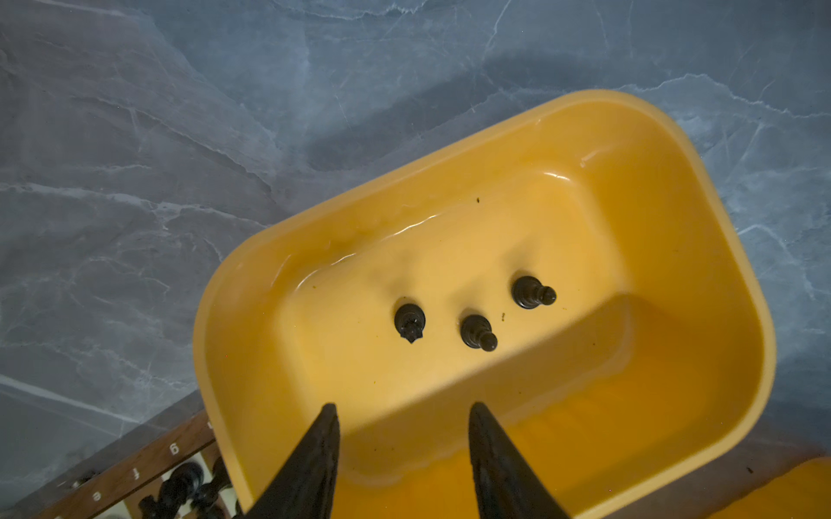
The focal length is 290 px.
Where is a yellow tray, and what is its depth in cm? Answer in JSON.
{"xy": [624, 381], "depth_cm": 17.8}
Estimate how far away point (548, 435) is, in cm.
16.8
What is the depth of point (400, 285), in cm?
19.1
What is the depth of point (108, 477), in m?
0.172
